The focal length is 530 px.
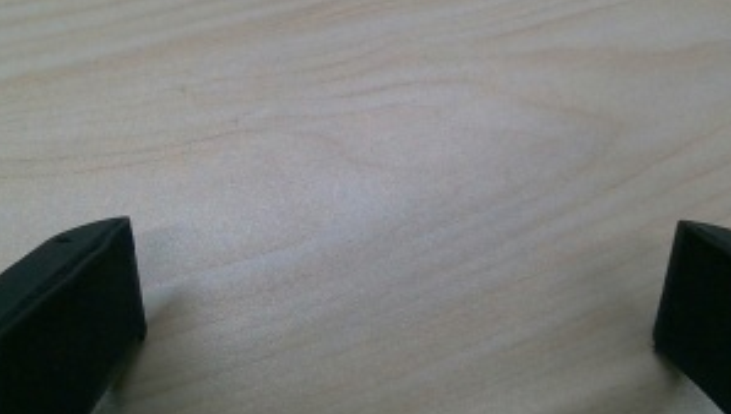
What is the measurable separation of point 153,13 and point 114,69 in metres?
0.02

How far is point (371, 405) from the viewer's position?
0.09 m

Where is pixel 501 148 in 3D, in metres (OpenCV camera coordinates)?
(0.030, -0.013, 0.118)

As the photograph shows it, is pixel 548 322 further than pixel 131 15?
No

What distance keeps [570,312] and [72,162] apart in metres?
0.11

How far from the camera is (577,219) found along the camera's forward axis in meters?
0.11

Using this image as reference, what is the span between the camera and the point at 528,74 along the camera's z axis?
0.13 meters

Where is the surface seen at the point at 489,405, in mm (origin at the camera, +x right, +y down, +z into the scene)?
(22, 35, 94)

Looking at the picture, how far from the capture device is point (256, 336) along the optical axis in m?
0.10

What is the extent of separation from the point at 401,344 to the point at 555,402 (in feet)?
0.10

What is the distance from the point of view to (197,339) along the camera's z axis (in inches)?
3.85

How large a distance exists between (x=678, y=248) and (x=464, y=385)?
0.04m

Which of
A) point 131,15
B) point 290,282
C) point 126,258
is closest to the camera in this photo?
point 126,258

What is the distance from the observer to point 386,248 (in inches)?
4.20

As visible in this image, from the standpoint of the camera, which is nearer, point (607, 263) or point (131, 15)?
point (607, 263)

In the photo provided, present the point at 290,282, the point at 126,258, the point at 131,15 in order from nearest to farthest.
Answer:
the point at 126,258, the point at 290,282, the point at 131,15

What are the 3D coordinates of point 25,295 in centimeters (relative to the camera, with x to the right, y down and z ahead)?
(-4.2, 1.1, 6.4)

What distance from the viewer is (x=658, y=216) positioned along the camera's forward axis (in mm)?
111

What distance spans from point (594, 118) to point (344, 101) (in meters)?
0.06

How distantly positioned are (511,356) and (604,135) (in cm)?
5.5

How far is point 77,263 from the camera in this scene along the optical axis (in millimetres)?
73

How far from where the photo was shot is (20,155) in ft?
0.37

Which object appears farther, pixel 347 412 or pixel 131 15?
pixel 131 15
